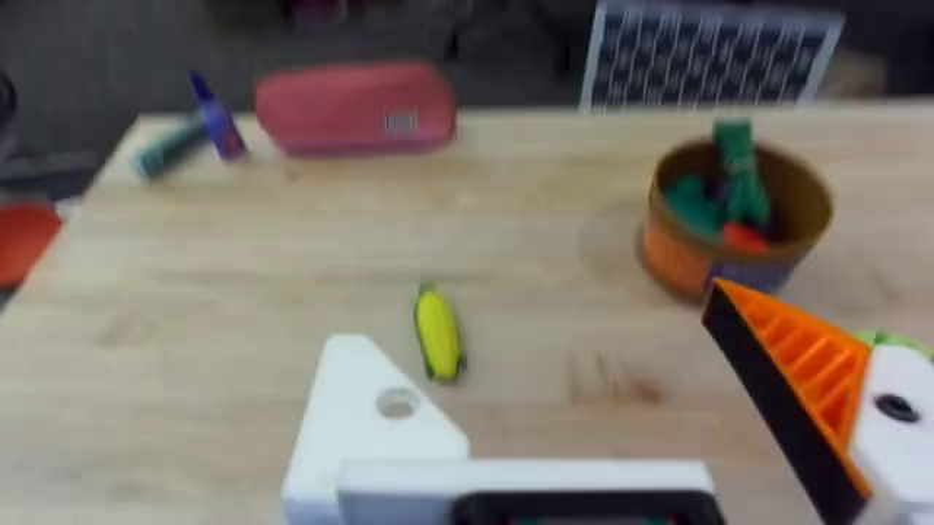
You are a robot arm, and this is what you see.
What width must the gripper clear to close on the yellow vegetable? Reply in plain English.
3.2 centimeters wide.
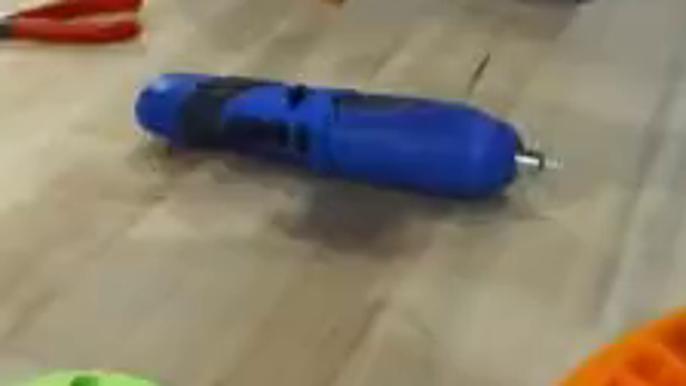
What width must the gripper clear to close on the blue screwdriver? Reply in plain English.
4.4 centimeters wide.
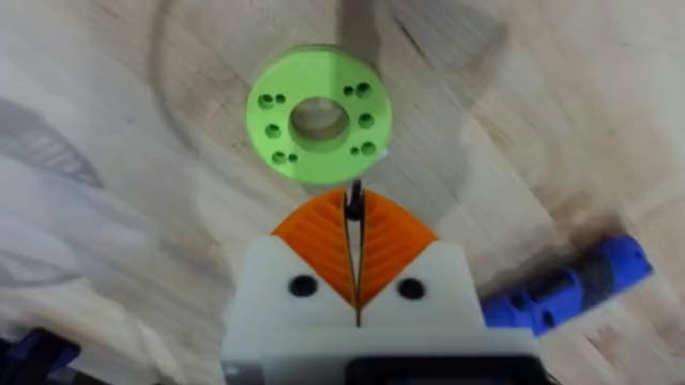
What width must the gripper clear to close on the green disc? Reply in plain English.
8.7 centimeters wide.
